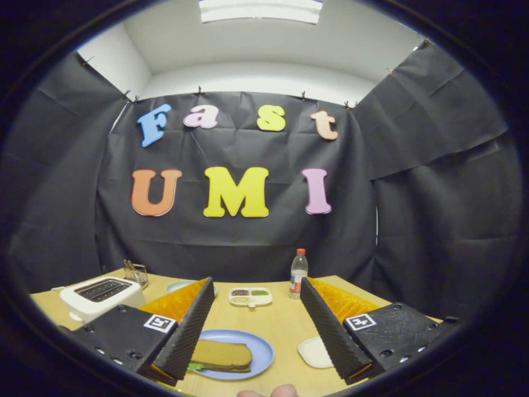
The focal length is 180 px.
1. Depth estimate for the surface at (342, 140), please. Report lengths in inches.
42.7 in
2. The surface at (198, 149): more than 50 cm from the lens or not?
Yes
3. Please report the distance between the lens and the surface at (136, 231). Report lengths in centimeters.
80.8 cm
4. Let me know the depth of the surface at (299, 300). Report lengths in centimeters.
55.2 cm
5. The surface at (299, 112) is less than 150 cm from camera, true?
Yes
